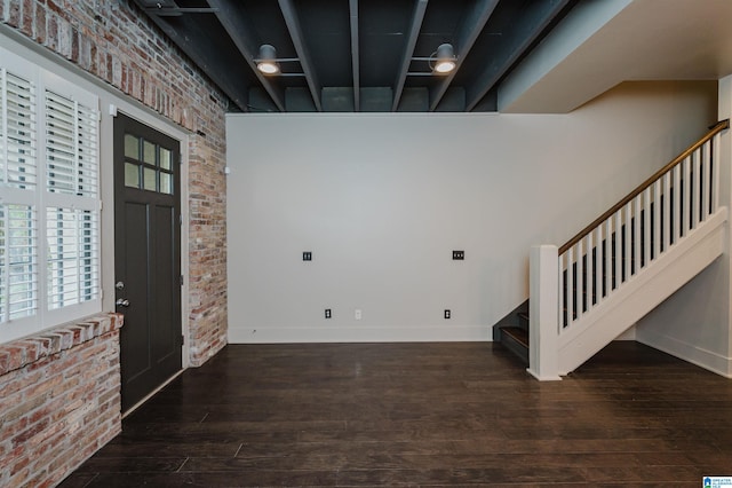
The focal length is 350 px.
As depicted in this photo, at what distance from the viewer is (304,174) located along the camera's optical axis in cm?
436

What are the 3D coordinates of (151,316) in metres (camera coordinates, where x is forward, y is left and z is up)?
(2.97, 1.83, -0.62)

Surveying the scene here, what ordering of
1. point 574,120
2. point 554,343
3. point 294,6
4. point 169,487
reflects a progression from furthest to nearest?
point 574,120, point 554,343, point 294,6, point 169,487

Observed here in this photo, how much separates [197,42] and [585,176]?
4.49 m

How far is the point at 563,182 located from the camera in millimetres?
4336

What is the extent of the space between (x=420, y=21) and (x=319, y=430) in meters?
3.03

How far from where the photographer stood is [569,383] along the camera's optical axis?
3.17 m

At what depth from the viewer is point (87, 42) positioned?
6.96 feet

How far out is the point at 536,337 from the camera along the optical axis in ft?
11.0

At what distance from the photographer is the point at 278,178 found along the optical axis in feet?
14.3

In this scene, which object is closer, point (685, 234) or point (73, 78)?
point (73, 78)

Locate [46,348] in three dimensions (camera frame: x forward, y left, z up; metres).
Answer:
(1.80, 1.66, -0.54)

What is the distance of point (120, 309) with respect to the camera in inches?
102

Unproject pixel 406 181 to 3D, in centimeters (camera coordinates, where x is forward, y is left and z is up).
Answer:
(437, -51, 78)

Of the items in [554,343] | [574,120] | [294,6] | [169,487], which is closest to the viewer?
[169,487]

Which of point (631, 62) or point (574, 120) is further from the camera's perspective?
point (574, 120)

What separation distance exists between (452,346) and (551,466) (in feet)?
6.96

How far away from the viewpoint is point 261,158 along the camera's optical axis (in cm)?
436

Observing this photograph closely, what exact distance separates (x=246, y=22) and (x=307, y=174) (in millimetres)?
1763

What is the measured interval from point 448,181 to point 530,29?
73.9 inches

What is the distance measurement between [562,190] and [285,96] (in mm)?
3650

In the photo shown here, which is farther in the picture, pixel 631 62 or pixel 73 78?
pixel 631 62

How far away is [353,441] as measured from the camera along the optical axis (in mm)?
2316
